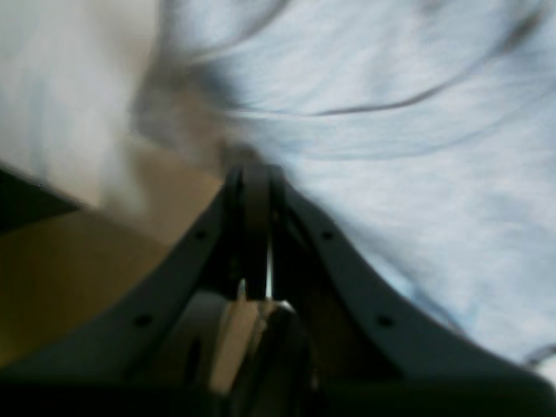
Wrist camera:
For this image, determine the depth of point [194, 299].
67mm

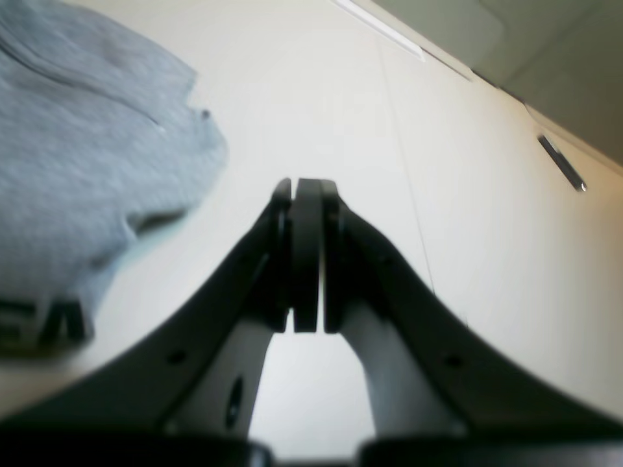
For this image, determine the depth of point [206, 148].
283mm

